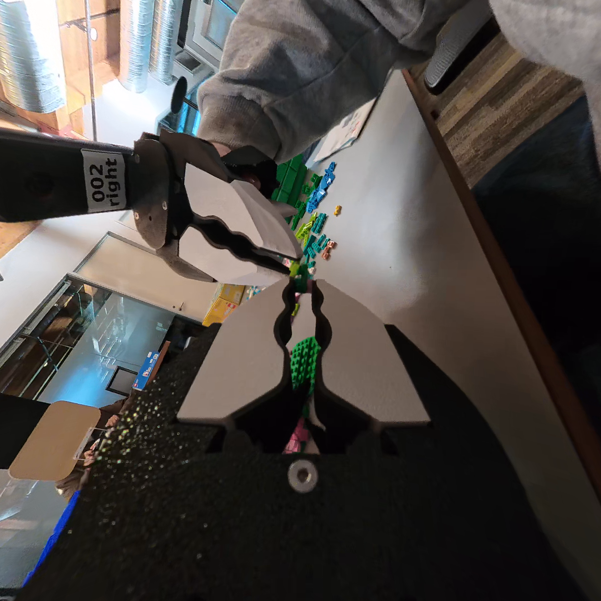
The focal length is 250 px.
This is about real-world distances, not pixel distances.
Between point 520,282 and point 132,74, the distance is 222.7 inches.
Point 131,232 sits 169.6 inches from the camera.
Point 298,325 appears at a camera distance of 12.2 inches.
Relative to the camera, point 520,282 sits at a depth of 9.5 inches.
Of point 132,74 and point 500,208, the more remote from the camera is point 132,74.
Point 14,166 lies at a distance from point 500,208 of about 15.5 inches.
